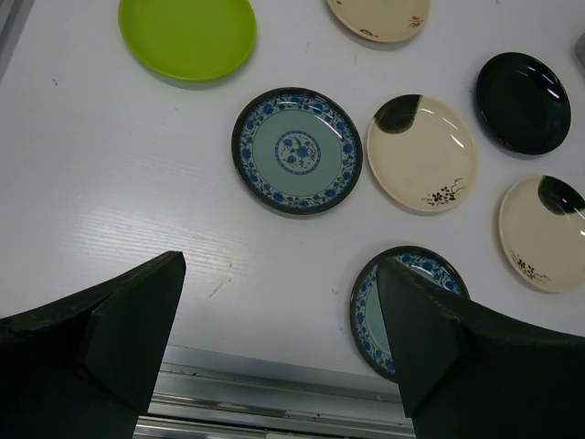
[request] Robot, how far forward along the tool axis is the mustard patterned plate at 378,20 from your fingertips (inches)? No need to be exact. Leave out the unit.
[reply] 17
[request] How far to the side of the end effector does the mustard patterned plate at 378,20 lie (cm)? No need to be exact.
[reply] right by 12
